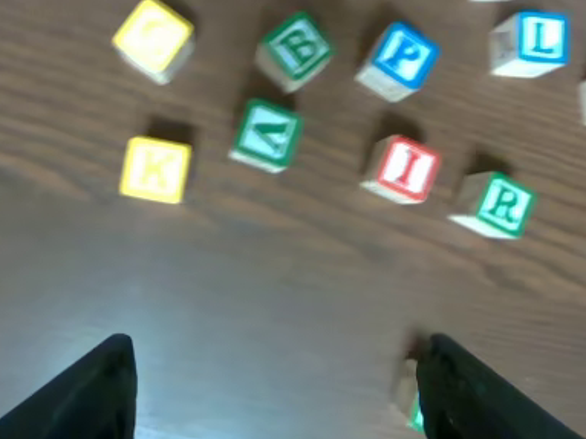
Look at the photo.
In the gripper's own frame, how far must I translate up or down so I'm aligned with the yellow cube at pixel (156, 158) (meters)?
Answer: The TCP, moving up or down in the gripper's own frame to center on the yellow cube at pixel (156, 158), needs to go 0.027 m down.
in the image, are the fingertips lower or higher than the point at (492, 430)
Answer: In the image, the fingertips appear higher than the point at (492, 430).
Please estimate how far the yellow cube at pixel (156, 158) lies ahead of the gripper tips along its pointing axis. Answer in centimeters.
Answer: About 16.6 cm, forward only.
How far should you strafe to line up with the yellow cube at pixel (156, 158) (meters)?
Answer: Around 0.060 m to the left.
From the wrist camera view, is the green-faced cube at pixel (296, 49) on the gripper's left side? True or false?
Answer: false
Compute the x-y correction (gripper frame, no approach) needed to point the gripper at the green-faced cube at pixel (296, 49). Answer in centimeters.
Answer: It's 1.2 cm to the right and 2.1 cm up in the gripper's frame.
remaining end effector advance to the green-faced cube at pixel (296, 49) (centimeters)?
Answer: About 20.4 cm, forward only.
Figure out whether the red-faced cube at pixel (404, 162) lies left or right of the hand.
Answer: The red-faced cube at pixel (404, 162)? right.
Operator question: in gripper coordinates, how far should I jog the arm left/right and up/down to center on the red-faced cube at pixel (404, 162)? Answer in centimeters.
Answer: To center the red-faced cube at pixel (404, 162) on the tool axis, the gripper moves 7.2 cm to the right and 3.6 cm down.
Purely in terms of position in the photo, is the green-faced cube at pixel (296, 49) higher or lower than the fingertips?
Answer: In the photo, the green-faced cube at pixel (296, 49) appears higher than the fingertips.
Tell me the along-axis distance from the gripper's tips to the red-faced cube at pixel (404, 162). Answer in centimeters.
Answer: Roughly 18.2 cm ahead of the tips.
